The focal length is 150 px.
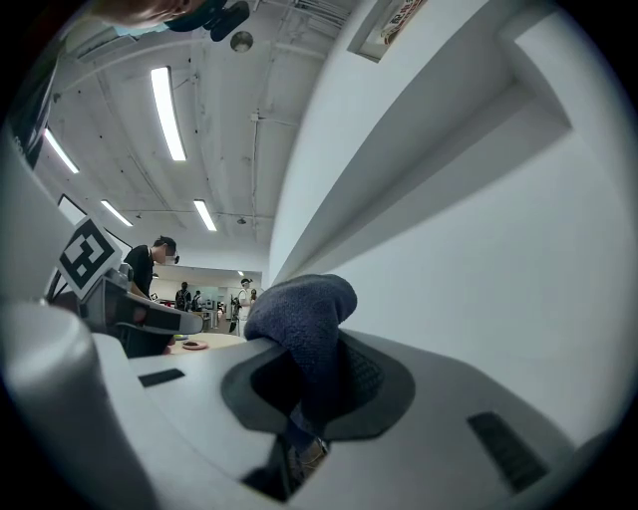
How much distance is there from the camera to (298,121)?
1404 mm

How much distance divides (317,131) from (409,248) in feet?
2.300

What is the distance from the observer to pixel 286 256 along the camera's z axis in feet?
3.426

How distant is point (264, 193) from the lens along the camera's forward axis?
8.487ft

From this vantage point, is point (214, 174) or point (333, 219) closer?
point (333, 219)

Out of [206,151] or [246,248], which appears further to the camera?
[246,248]

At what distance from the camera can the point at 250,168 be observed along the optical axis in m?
2.094

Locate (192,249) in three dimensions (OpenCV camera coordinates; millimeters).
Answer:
(-3884, -160, 3727)

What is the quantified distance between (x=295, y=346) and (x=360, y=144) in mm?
363

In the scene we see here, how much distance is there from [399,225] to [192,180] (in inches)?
132.48

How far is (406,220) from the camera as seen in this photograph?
1.150 ft

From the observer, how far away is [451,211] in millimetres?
241

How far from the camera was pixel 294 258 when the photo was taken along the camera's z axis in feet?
3.398

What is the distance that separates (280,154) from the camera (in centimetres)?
187.0

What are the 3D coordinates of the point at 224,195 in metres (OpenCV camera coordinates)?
(-1.927, -1.177, 2.580)

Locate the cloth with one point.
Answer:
(298, 310)

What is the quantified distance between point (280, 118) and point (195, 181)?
202.4 cm

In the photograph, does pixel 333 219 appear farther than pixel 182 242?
No
